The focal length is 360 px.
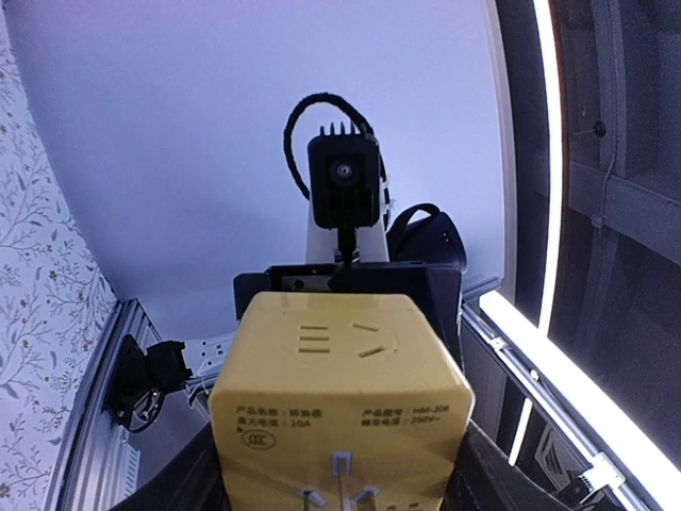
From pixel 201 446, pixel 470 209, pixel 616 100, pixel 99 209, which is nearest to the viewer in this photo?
pixel 201 446

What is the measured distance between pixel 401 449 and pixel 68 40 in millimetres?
787

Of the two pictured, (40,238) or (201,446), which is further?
(40,238)

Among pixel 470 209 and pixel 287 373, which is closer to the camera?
pixel 287 373

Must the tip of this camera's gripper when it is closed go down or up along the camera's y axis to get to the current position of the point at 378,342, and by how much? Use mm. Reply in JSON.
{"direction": "up", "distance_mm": 29}

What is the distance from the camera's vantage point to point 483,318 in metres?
0.783

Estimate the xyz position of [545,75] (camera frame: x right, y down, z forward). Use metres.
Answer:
(1.166, -0.979, 1.645)

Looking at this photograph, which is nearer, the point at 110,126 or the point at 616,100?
the point at 110,126

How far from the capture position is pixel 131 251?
26.82 inches

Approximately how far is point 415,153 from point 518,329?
43.3cm

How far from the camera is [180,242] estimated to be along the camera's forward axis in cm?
70.5

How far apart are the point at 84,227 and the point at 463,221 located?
85.0 centimetres

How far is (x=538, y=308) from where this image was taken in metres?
2.740

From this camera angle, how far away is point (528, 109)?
216.2cm

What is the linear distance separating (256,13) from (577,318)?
312.6cm

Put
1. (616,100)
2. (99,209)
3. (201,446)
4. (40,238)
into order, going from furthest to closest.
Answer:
(616,100) > (99,209) > (40,238) > (201,446)

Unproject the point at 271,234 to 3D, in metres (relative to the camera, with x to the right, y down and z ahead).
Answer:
(-0.138, -0.032, 0.753)

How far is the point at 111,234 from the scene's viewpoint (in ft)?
2.137

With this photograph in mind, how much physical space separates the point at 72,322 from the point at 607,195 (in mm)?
2627

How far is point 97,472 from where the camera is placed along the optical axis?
1.230 ft

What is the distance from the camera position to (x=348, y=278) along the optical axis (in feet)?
0.639

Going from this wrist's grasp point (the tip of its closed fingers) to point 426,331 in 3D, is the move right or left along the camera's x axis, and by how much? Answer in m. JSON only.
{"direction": "right", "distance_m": 0.024}

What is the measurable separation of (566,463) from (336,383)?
3.689 meters

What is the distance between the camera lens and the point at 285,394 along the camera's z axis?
69mm

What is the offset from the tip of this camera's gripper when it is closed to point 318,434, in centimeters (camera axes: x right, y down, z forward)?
(-0.4, -1.3, -2.1)

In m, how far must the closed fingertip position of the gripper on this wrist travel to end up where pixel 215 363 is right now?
0.525

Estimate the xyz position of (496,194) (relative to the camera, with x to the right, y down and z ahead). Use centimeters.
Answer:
(39.9, -13.9, 84.6)
